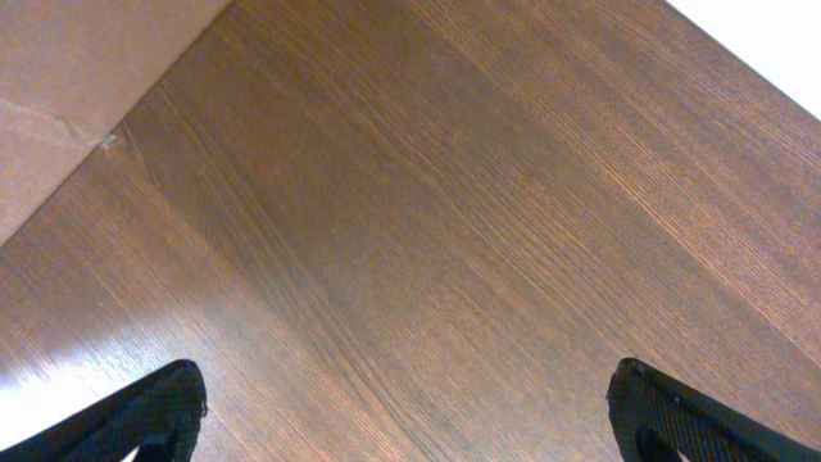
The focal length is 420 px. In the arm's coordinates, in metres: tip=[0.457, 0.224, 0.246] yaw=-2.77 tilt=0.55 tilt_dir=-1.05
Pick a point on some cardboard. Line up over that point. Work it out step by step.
Cardboard: pixel (90, 50)
Spot straight below the gripper: (437, 300)
Gap right in the picture ≈ -0.279 m
Gap up in the picture ≈ 0.197 m
Picture right, in the arm's axes = (cos(yaw), sin(yaw)) = (cos(-2.77), sin(-2.77)) = (-0.932, -0.363)
Picture up, in the arm's axes = (-sin(yaw), cos(yaw)) = (0.363, -0.932)
Move = gap right × picture right + gap up × picture up = -0.279 × (-0.932, -0.363) + 0.197 × (0.363, -0.932) = (0.332, -0.082) m
New position = tip + move = (0.457, 0.224) + (0.332, -0.082) = (0.789, 0.142) m
Distance to move = √(0.332² + (-0.082)²) = 0.342 m
Already lined up (within 0.02 m)? 0.342 ≥ 0.02, so no
